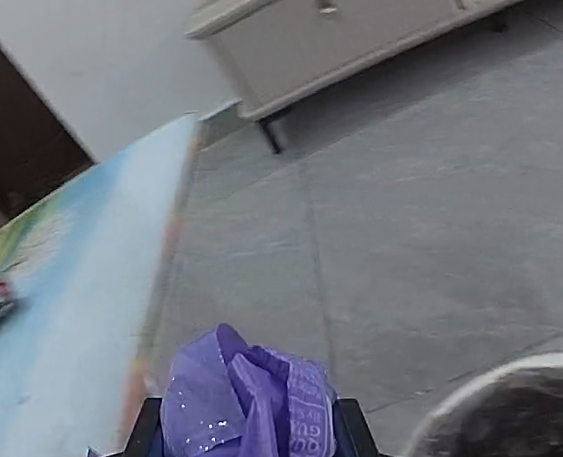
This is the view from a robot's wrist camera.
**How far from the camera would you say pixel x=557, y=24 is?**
127cm

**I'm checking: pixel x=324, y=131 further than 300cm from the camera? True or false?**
False

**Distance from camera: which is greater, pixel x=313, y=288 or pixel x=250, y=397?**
Pixel x=313, y=288

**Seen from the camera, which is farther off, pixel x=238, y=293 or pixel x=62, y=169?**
Pixel x=62, y=169

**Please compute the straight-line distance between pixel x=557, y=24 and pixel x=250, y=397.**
153cm

